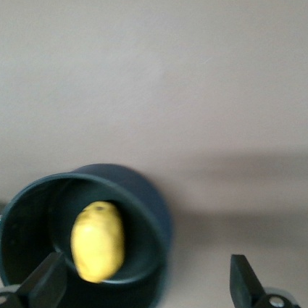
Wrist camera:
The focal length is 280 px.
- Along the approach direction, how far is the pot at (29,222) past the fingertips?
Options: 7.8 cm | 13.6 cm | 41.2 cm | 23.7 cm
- 13.6 cm
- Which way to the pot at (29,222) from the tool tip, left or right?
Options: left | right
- left
